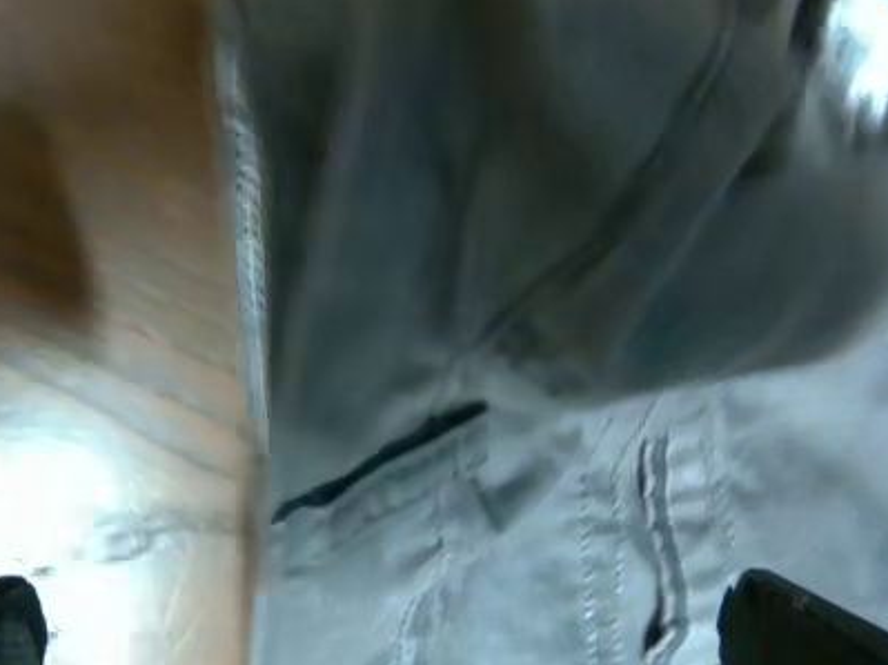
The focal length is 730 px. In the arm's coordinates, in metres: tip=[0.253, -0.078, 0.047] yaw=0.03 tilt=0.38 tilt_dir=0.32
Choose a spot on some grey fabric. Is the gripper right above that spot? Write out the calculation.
Grey fabric: at (479, 241)
Spot straight below the gripper: (272, 426)
Offset right in the image ≈ 0.044 m
Offset up in the image ≈ 0.037 m
Image right, in the arm's axes = (cos(yaw), sin(yaw)) = (cos(0.03), sin(0.03)) = (1.000, 0.030)
Image up, in the arm's axes = (-sin(yaw), cos(yaw)) = (-0.030, 1.000)
Move = offset right × image right + offset up × image up = 0.044 × (1.000, 0.030) + 0.037 × (-0.030, 1.000) = (0.043, 0.038) m
New position = tip + move = (0.253, -0.078) + (0.043, 0.038) = (0.296, -0.040) m
Length of the move = √(0.043² + 0.038²) = 0.057 m
Lined up (within 0.02 m)? 0.057 ≥ 0.02, so no
